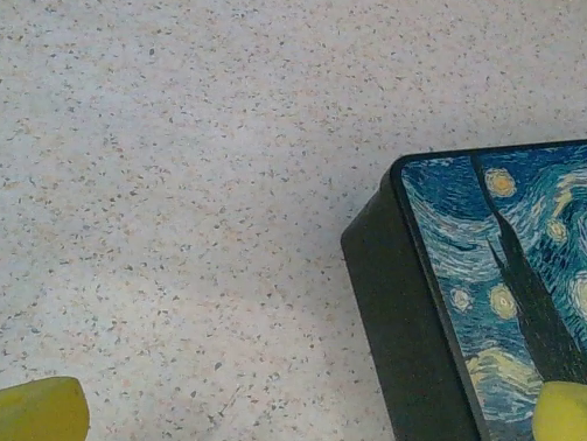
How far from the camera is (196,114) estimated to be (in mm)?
306

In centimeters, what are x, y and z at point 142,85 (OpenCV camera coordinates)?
(-10.0, -9.0, 30.7)

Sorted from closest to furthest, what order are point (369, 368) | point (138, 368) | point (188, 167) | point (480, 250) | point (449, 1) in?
point (480, 250) → point (138, 368) → point (369, 368) → point (188, 167) → point (449, 1)

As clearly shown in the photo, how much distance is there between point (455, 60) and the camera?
1.265ft

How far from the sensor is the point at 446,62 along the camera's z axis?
382 mm

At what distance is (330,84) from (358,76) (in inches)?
1.03

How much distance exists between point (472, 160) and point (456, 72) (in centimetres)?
18.1

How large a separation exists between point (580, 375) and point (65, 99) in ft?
1.052

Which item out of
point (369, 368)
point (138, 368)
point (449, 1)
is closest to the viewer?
point (138, 368)

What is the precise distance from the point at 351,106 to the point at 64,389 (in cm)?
29.1

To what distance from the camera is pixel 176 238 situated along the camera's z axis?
0.881 feet

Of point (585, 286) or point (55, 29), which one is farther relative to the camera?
point (55, 29)

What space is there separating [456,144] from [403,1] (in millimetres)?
146

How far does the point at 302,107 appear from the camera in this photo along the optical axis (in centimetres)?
32.8

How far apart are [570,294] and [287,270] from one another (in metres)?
0.150

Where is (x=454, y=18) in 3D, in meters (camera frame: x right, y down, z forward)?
(0.144, -0.181, 0.408)

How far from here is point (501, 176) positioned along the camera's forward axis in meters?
0.230

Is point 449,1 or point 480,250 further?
point 449,1

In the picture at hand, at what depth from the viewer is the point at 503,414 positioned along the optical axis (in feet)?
0.587

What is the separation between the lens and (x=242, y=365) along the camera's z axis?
9.70 inches

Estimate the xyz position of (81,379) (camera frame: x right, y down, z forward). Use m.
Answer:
(-0.107, 0.080, 0.227)

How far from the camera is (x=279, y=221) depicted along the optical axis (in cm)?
28.7

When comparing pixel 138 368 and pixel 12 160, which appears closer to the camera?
pixel 138 368
